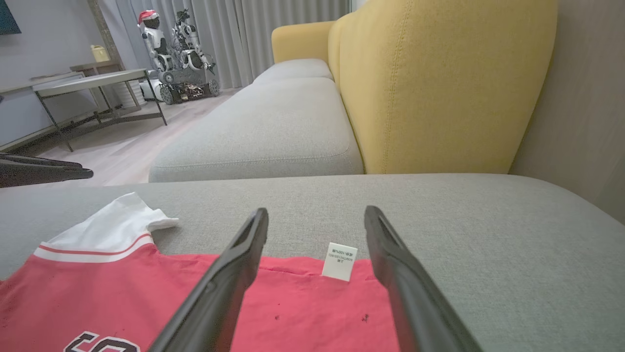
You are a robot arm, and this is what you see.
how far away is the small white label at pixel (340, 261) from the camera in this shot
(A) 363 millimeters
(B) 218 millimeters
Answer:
B
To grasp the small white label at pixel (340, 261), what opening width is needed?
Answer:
26 millimeters
